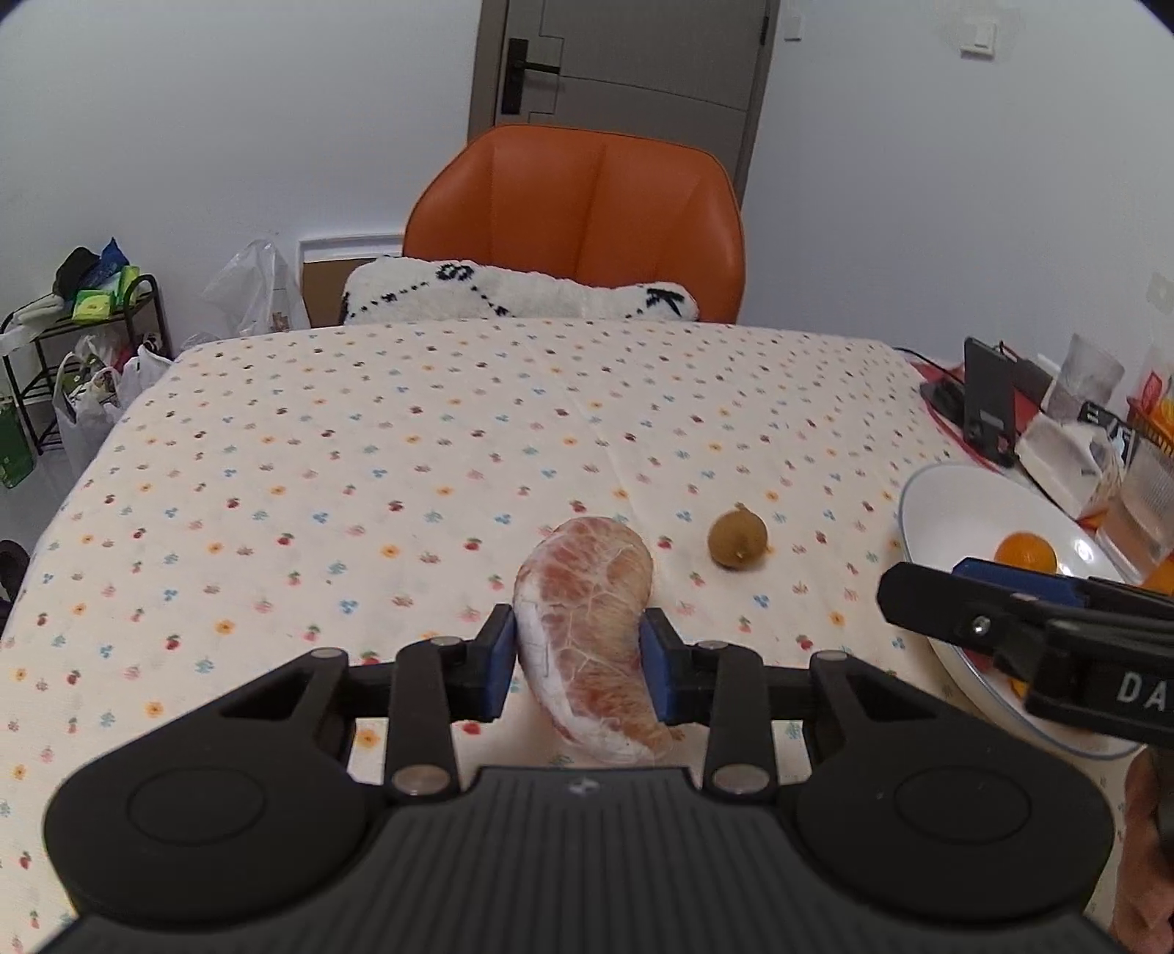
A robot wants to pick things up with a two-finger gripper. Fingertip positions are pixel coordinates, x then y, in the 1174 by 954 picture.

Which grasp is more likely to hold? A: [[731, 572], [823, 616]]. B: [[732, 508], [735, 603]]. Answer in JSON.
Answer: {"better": "B", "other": "finger_hits_object"}

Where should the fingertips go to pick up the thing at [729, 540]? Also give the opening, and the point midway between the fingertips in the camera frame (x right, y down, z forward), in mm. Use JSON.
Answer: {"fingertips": [[688, 531], [779, 570]], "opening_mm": 48, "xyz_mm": [71, 28, 250]}

